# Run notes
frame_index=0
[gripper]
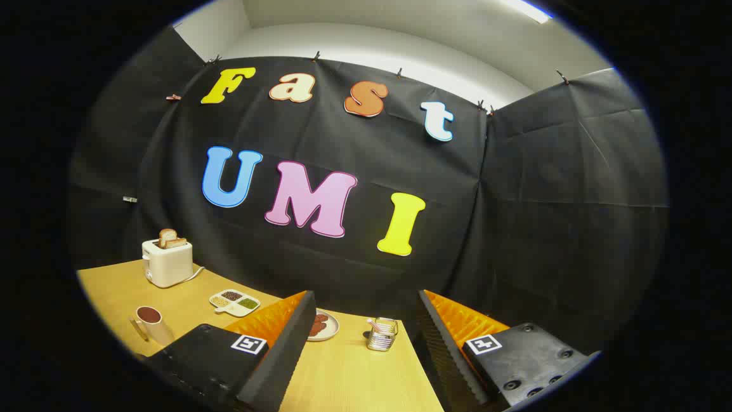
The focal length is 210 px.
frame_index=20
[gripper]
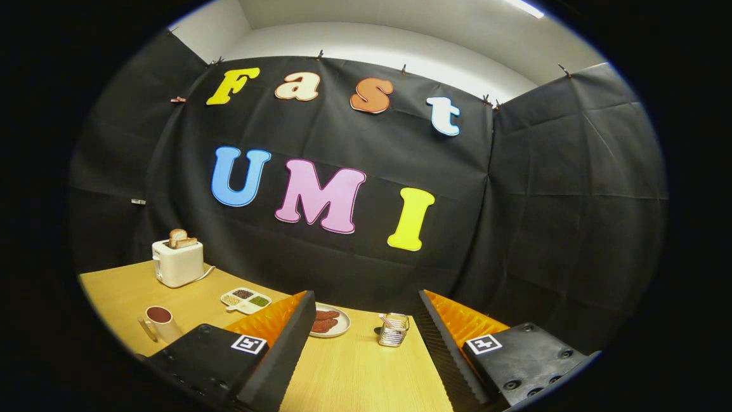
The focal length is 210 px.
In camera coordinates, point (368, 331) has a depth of 57 cm.
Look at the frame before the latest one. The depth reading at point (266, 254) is 82 cm.
